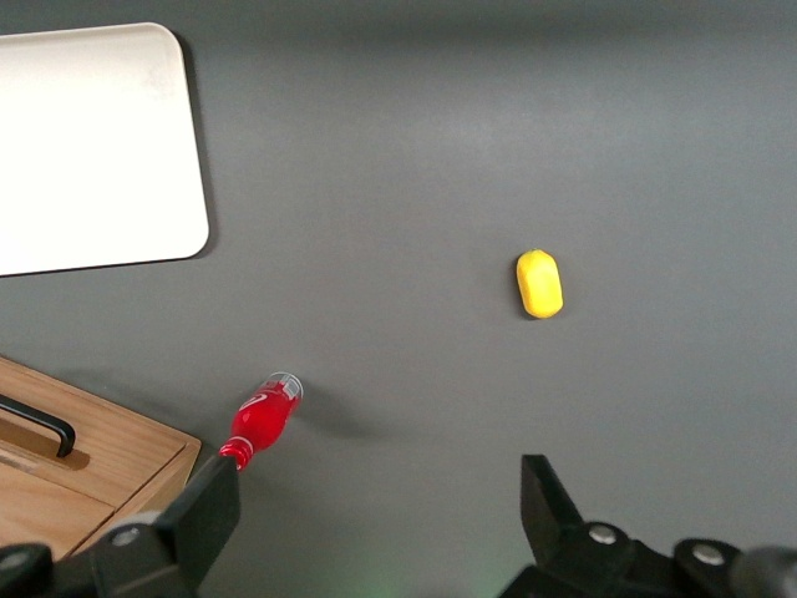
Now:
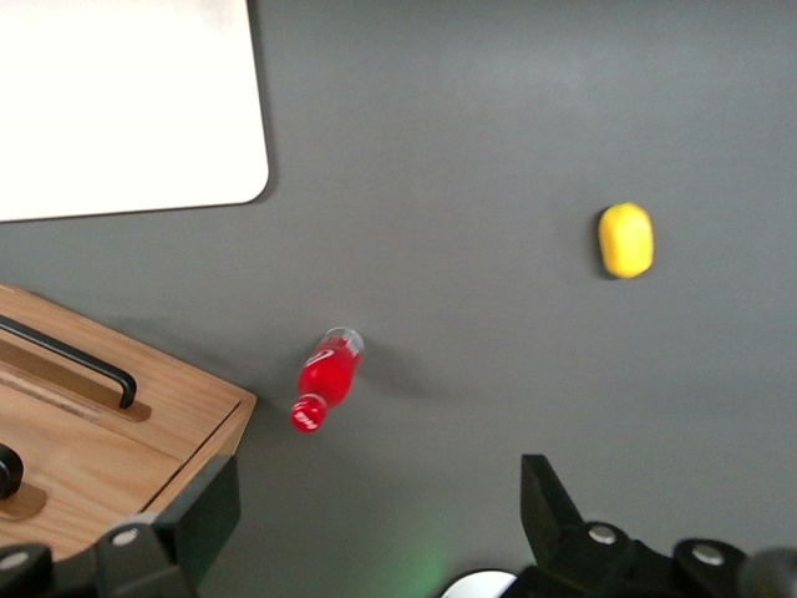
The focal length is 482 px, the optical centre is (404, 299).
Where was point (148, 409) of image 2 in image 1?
[87, 457]
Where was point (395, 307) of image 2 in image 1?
[331, 351]
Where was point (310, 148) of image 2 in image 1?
[247, 207]
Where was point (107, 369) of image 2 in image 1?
[47, 420]
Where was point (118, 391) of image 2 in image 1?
[57, 441]
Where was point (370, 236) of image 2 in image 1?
[305, 285]
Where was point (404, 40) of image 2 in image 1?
[330, 110]
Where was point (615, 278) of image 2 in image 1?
[534, 318]
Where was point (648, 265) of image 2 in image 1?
[560, 306]
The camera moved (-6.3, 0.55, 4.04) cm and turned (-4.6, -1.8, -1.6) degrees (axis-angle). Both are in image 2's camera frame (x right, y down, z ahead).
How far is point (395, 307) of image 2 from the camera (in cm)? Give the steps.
In image 1: (331, 351)
Lens distortion: small
Corrected for the turn = (331, 351) rotated by (4.6, 1.8, 1.6) degrees = (346, 310)
Parallax in x = 346 - 395 = -49 px
Pixels from centre = 346 - 404 = -58 px
Depth = (focal length * move right - pixels from centre * move ahead) / parallax = (482 * (-6.3) - (-58) * 4.04) / (-49) = (-3036.6 - (-234.32)) / (-49) = -2802.28 / (-49) = 57.2 cm
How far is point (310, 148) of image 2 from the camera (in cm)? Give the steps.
In image 1: (247, 207)
Lens distortion: small
Corrected for the turn = (247, 207) rotated by (4.6, 1.8, 1.6) degrees = (264, 163)
Parallax in x = 264 - 310 = -46 px
Pixels from centre = 264 - 404 = -140 px
Depth = (focal length * move right - pixels from centre * move ahead) / parallax = (482 * (-6.3) - (-140) * 4.04) / (-46) = (-3036.6 - (-565.6)) / (-46) = -2471 / (-46) = 53.7 cm
